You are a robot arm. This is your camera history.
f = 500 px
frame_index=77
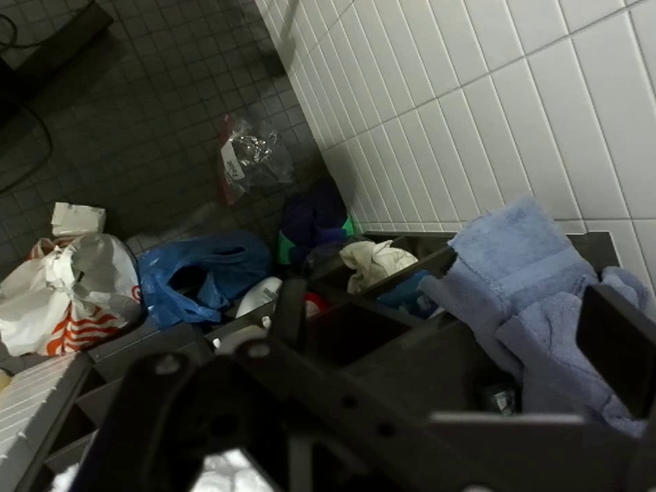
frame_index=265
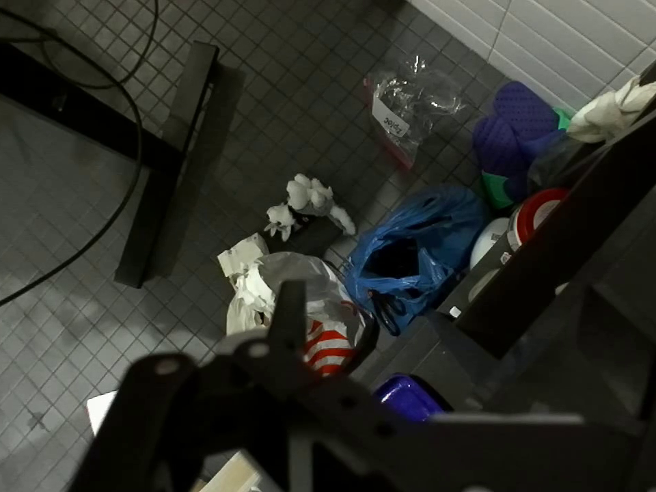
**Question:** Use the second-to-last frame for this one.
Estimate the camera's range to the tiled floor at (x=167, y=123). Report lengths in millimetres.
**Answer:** 1355 mm.

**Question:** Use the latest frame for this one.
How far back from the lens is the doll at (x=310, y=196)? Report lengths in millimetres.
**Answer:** Approximately 1114 mm.

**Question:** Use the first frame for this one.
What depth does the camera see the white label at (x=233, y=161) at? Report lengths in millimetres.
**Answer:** Estimated at 1329 mm.

